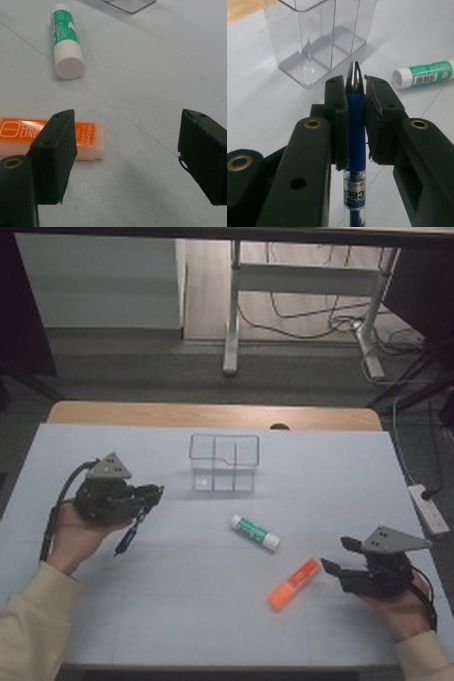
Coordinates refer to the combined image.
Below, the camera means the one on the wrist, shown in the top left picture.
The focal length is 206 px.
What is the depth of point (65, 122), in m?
0.085
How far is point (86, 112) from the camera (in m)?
0.168
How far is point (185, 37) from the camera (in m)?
0.235
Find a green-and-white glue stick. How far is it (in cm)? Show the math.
Pixel: (65, 40)
Opposite edges: (53, 42), (77, 40)
Size in the image = √((77 − 53)² + (42 − 40)²) = 24 px
Actual size ≈ 2.2 cm
Distance = focal length × actual size ÷ size in the image = 206 × 2.2 ÷ 24 = 18.9 cm
